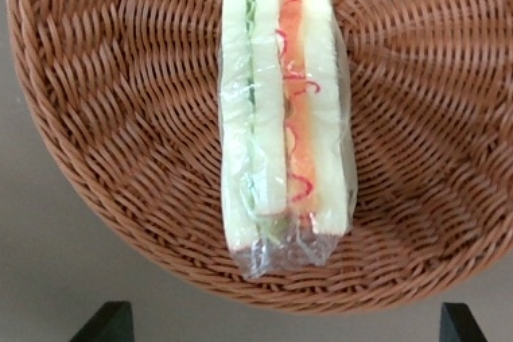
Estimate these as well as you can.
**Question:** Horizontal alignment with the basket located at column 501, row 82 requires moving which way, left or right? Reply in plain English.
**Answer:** The basket located at column 501, row 82 lies to the gripper's right.

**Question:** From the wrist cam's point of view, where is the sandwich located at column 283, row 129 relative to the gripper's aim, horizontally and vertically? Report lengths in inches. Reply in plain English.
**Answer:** Pointing the fingers straight at the sandwich located at column 283, row 129 calls for a shift of 0.2 inches to the left and 2.0 inches up.

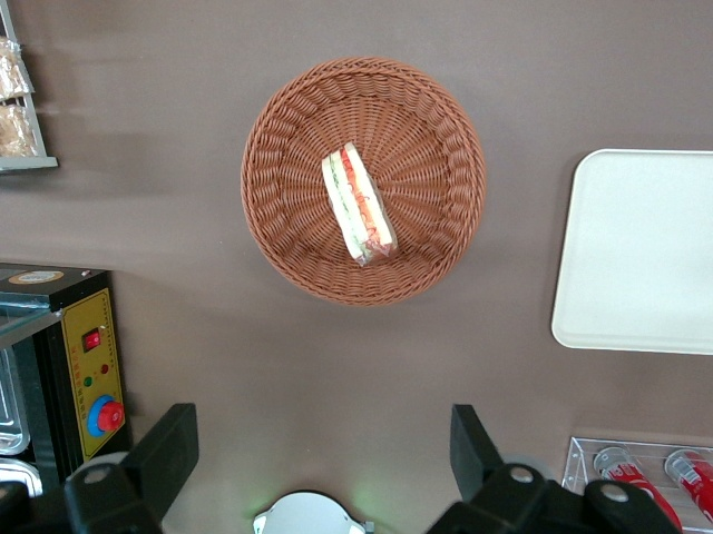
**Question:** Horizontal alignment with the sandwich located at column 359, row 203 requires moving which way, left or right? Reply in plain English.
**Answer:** The sandwich located at column 359, row 203 lies to the gripper's right.

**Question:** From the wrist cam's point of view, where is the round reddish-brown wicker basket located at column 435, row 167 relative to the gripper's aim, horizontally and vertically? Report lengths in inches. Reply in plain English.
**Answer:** Pointing the fingers straight at the round reddish-brown wicker basket located at column 435, row 167 calls for a shift of 4.3 inches to the right and 4.7 inches up.

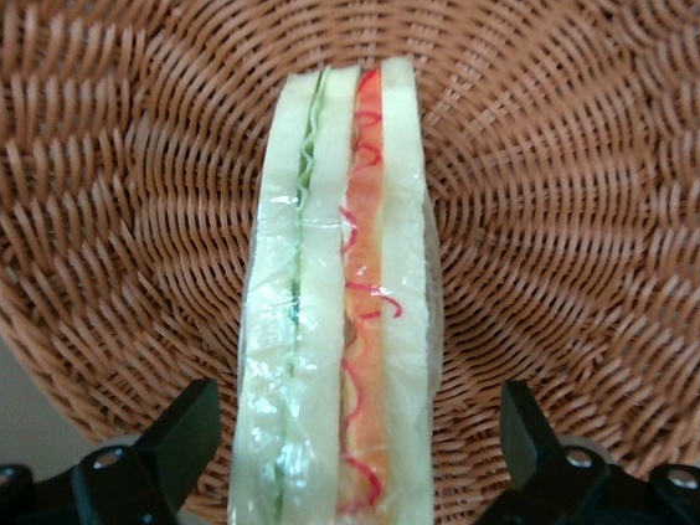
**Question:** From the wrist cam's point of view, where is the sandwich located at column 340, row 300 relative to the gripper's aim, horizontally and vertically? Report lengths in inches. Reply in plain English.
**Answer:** Pointing the fingers straight at the sandwich located at column 340, row 300 calls for a shift of 0.1 inches to the left and 1.6 inches up.

